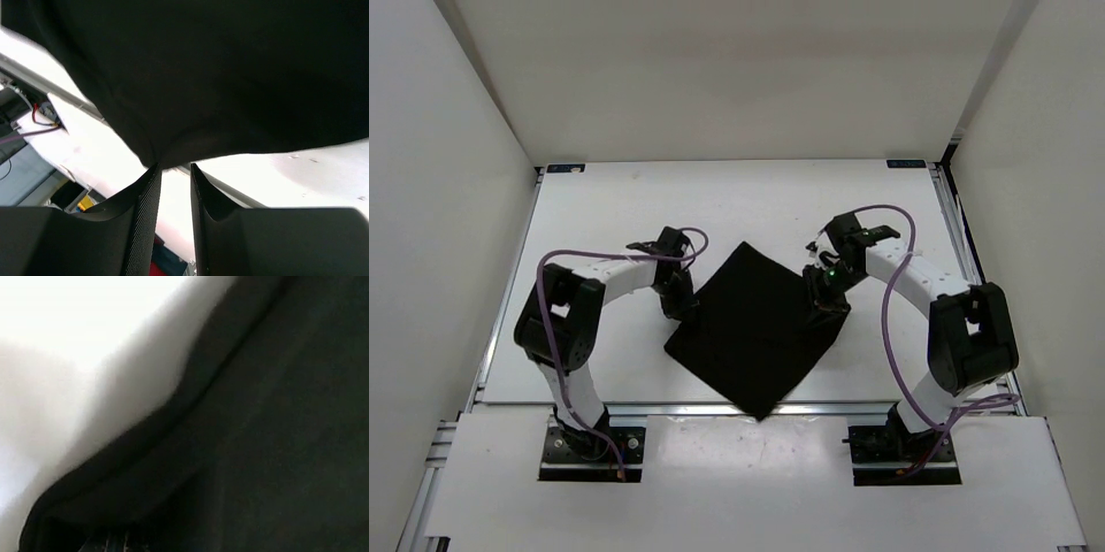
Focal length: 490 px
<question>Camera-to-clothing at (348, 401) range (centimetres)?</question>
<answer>13.0</answer>
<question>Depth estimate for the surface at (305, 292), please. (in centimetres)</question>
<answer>10.9</answer>
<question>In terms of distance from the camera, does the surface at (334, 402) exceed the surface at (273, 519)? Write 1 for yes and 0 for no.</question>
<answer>0</answer>
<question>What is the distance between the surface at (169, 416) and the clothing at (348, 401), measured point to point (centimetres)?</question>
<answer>4.7</answer>
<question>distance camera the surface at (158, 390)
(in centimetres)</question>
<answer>11.3</answer>
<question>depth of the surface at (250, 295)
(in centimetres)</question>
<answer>10.4</answer>
